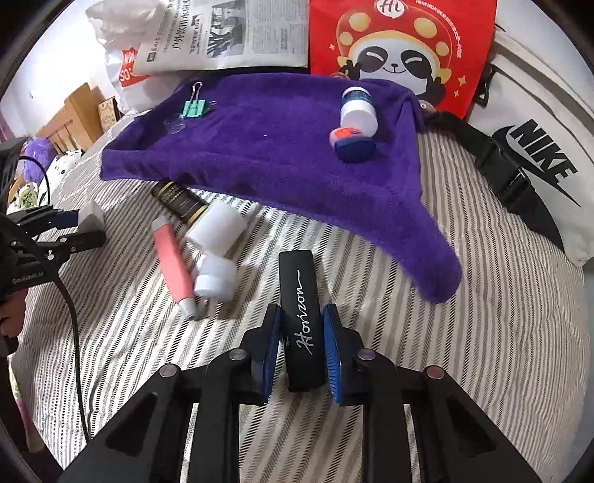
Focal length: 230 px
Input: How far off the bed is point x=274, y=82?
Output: Its height is 2.9 cm.
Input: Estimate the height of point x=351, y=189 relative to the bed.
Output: It's 3.6 cm up.
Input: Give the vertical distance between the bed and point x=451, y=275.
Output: It's 2.0 cm up.
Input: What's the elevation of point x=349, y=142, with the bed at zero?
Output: Its height is 2.4 cm.
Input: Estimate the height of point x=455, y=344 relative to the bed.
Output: It's 0.0 cm up.
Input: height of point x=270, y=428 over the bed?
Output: It's 0.0 cm up.
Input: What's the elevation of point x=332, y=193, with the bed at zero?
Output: It's 3.2 cm up.
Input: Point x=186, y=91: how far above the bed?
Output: It's 3.5 cm up.
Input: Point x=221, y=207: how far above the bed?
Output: It's 2.7 cm up.
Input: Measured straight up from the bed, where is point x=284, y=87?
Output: Its height is 2.3 cm.
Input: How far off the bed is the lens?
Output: The camera is at 12.8 cm.
